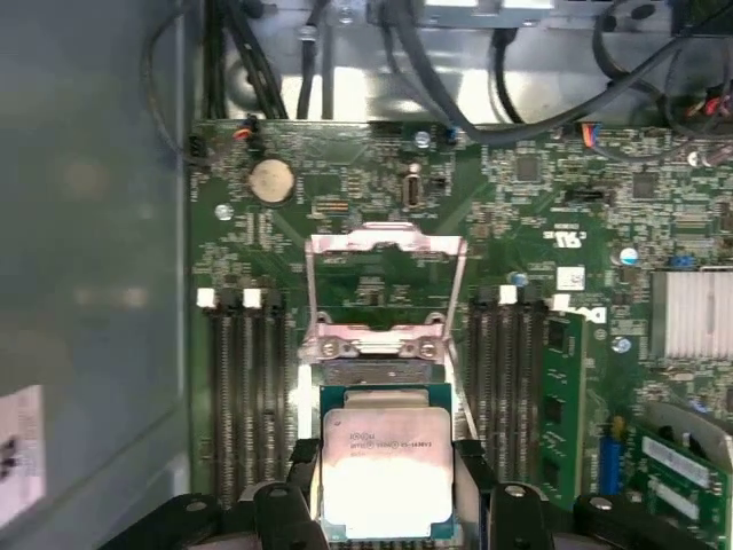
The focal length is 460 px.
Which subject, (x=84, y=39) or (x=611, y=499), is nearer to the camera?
(x=611, y=499)

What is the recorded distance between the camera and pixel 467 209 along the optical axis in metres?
0.22

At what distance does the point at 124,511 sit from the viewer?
0.16 meters

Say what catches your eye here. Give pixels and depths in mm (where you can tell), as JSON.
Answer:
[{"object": "thin steel-frame cpu cover", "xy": [384, 243]}, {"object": "green motherboard", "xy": [538, 195], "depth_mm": 221}]

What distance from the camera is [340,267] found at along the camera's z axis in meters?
0.22

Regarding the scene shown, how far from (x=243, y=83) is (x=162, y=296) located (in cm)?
11.6

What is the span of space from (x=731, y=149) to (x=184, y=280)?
272 mm

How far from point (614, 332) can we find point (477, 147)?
11.4cm

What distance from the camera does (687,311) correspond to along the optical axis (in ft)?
0.71

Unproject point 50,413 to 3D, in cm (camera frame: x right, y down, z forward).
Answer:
(-8.5, 3.6, 12.2)

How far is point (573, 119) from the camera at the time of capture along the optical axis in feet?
0.69

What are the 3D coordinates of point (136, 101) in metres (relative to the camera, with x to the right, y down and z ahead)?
(-0.085, -0.067, 0.169)

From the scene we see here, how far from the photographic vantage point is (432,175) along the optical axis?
21.9 centimetres

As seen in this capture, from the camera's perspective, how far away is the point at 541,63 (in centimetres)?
23.1

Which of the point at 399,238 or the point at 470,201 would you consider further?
the point at 470,201

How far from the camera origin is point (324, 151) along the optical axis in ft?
0.71

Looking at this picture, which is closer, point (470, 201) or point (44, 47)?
point (44, 47)

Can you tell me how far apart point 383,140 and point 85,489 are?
18.1cm
